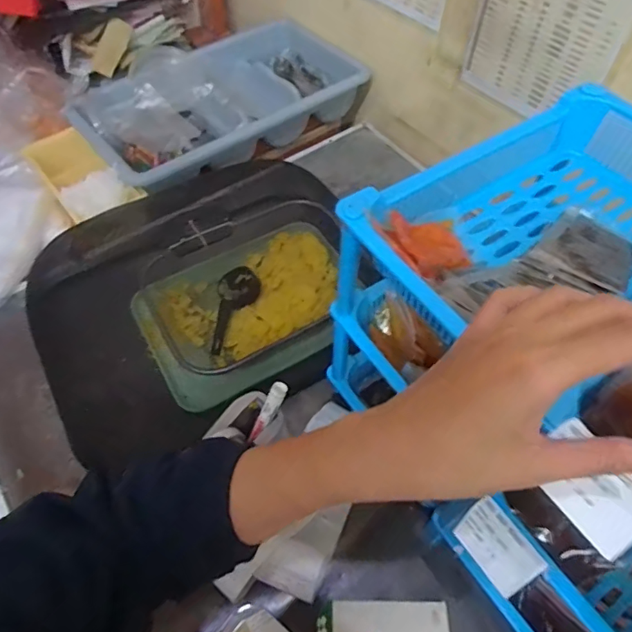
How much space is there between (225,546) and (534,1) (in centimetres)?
72.4

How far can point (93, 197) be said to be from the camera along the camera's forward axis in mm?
762

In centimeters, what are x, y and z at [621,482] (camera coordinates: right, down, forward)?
(15.4, 8.4, 25.2)

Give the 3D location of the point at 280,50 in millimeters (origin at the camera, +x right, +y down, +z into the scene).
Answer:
(-74, -550, 1036)

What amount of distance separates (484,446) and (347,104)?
89.4 centimetres

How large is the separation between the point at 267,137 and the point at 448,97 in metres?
0.32

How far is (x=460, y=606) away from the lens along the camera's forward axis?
0.52 m

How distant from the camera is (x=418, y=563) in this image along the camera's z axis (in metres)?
0.53

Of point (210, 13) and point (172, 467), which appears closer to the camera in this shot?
point (172, 467)

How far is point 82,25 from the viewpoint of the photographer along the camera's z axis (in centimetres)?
97.2

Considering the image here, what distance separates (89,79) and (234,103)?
0.31 m

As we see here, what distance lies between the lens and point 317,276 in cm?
69.0

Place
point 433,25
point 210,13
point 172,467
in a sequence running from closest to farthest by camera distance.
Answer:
point 172,467
point 433,25
point 210,13

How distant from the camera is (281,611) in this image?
0.54m

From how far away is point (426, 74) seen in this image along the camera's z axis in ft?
2.75

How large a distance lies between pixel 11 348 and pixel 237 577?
40.2cm

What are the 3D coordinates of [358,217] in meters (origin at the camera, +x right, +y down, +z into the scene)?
(0.032, -0.074, 0.376)

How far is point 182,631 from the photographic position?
49.7 centimetres

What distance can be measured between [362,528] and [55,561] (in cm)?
35.7

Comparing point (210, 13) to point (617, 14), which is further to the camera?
point (210, 13)

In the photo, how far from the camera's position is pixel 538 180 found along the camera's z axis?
0.48 metres

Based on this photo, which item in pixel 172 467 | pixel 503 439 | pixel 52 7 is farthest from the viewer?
pixel 52 7
